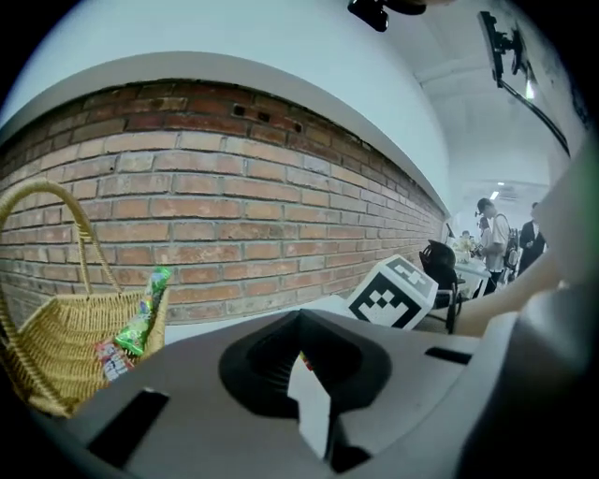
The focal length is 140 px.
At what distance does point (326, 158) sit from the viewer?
0.47 meters

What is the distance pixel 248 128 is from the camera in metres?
0.33

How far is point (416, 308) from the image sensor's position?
93mm

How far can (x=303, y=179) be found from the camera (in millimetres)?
442

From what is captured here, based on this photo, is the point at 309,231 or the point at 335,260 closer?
the point at 309,231

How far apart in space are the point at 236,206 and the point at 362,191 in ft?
1.75

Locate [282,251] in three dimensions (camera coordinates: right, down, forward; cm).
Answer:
(-5.1, 3.4, 44.3)

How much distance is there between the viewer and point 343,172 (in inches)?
20.52

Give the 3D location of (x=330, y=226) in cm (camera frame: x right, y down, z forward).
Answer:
(12.3, -5.2, 52.7)

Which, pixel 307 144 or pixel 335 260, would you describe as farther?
pixel 335 260

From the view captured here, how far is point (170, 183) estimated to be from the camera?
264mm

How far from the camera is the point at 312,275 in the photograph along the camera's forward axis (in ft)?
1.70

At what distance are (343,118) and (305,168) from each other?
23.3cm

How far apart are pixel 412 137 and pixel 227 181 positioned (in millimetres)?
964

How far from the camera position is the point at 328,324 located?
8.0 centimetres

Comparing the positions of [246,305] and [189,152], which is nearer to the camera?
[189,152]

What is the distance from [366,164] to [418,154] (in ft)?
1.43
